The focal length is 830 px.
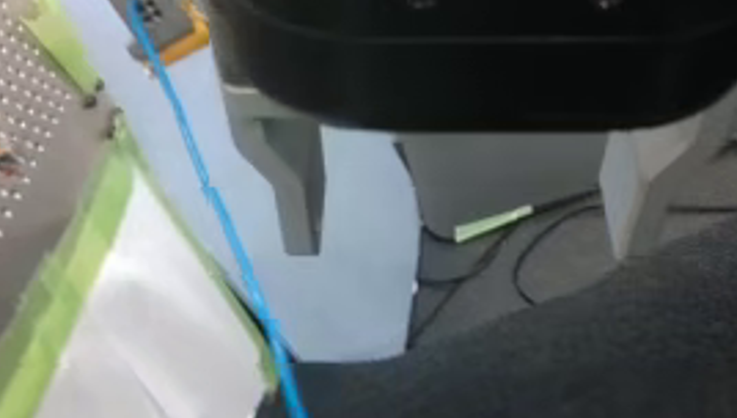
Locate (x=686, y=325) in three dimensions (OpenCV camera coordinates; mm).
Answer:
(286, 105, 744)

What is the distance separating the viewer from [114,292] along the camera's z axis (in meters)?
0.622

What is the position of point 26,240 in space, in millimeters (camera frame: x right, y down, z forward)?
(-214, 20, 535)

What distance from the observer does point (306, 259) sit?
0.992m

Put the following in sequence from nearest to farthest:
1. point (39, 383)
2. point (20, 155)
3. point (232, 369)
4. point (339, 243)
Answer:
point (39, 383) → point (20, 155) → point (232, 369) → point (339, 243)

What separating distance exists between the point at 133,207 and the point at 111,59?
0.514ft

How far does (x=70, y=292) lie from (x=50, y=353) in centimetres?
5.5

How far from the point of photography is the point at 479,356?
32.50 inches

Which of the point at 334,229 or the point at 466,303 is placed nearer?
the point at 334,229

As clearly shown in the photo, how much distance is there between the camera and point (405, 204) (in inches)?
51.01

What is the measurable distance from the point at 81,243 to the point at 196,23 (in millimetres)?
290

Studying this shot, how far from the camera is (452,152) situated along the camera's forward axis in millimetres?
1350

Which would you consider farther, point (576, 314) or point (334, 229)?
point (334, 229)

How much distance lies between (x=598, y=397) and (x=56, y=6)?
551mm

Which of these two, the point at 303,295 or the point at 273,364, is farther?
the point at 303,295

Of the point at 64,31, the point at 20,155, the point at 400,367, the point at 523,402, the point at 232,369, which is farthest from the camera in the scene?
the point at 400,367

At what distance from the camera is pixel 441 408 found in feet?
2.566

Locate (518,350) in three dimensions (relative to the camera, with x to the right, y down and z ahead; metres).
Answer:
(0.146, 0.138, 0.808)

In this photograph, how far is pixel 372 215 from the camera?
1181 mm

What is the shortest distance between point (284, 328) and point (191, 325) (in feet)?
0.622

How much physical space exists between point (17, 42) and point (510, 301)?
72.9 centimetres

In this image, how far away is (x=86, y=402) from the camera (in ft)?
1.784

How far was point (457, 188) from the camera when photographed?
1315 mm
